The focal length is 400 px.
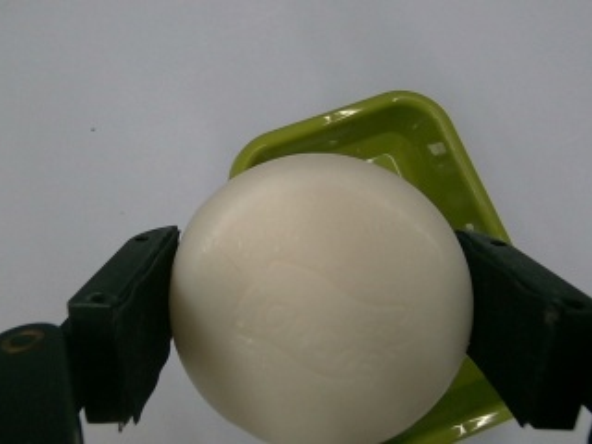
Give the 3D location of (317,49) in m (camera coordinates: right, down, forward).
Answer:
(0.011, -0.090, 0.210)

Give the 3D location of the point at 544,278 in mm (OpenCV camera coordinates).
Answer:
(43, 10, 72)

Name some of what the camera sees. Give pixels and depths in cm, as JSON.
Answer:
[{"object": "soap", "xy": [320, 298], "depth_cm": 6.7}]

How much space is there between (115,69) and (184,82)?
37mm

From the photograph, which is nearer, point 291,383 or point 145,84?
point 291,383

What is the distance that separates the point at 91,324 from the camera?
0.195ft

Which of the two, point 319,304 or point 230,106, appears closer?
point 319,304

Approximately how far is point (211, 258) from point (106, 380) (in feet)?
0.084

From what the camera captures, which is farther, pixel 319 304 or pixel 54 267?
pixel 54 267

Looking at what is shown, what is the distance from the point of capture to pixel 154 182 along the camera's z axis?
190 millimetres

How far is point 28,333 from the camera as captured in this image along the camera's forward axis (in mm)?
62

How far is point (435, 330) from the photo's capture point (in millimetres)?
70

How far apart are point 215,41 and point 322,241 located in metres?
0.177

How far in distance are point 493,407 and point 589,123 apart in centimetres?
15.3

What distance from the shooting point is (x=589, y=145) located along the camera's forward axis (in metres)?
0.206

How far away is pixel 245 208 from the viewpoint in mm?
74

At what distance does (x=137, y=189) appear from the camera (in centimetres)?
18.9

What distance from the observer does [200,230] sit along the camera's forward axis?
0.243 feet
